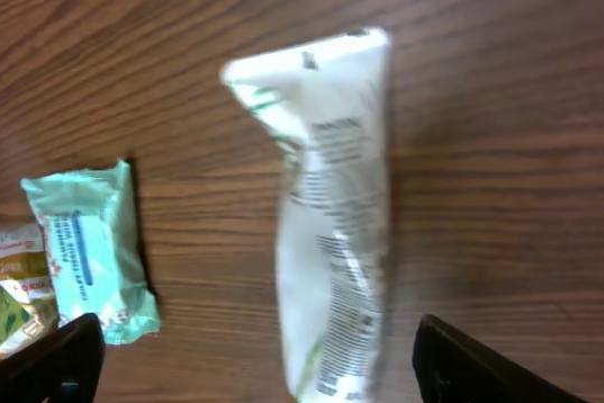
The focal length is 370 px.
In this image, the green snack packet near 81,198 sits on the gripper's left.
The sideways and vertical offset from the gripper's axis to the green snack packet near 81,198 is 11.1 centimetres left and 2.3 centimetres down.
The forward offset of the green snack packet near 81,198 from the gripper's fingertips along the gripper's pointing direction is 13.6 centimetres.
